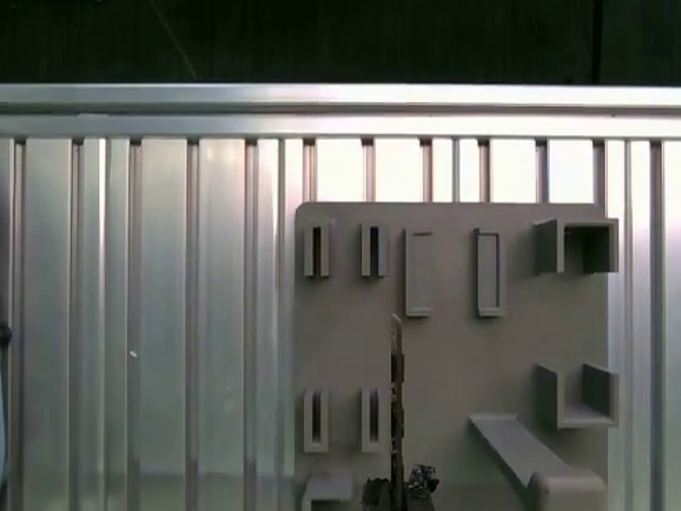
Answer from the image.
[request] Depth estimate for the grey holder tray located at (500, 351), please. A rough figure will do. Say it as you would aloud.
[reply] Thirty-six centimetres.
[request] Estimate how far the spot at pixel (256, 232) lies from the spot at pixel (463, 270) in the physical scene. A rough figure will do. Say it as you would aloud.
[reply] Fourteen centimetres.
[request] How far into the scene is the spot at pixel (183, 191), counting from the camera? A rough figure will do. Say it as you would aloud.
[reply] Thirty-eight centimetres.
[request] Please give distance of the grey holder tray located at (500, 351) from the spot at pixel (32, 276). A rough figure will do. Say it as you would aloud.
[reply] Thirty-two centimetres.
